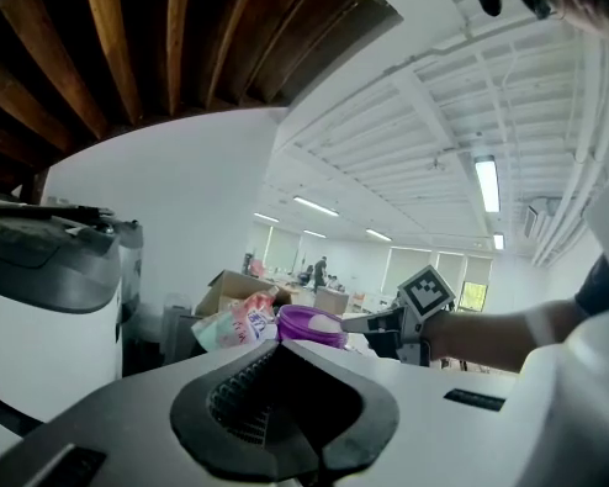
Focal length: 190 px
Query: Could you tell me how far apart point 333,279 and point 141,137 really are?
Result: It comes to 219.0 in.
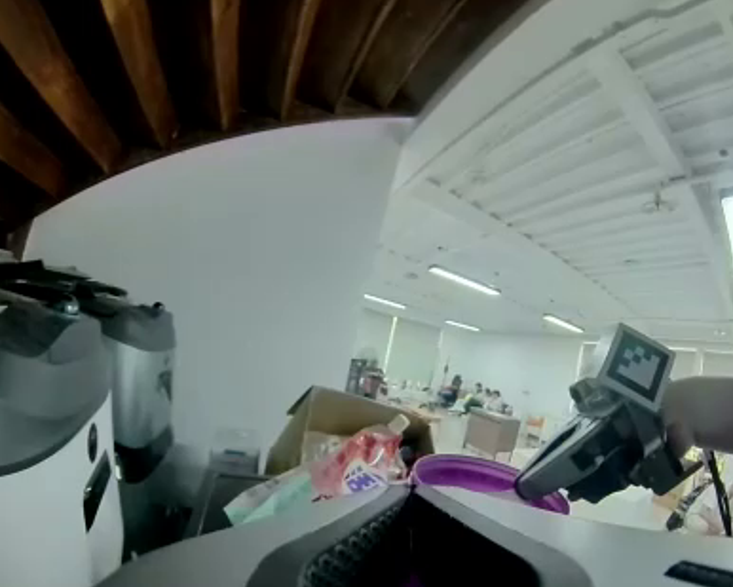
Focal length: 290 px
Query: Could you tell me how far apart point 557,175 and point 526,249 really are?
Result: It comes to 48.7 in.
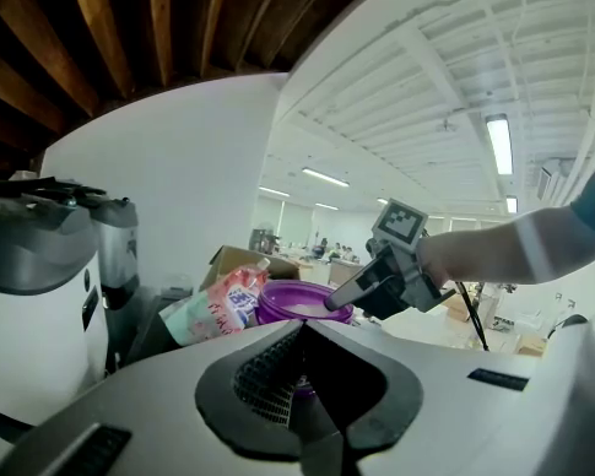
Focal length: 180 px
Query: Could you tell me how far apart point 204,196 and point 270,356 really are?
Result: It comes to 57.2 in.
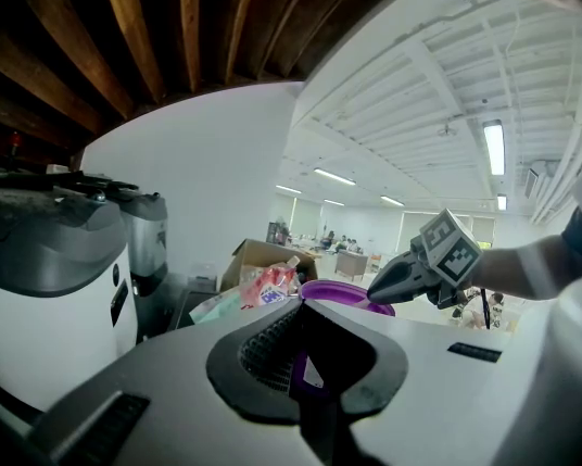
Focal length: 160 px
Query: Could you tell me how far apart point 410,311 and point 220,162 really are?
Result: It comes to 129.7 in.
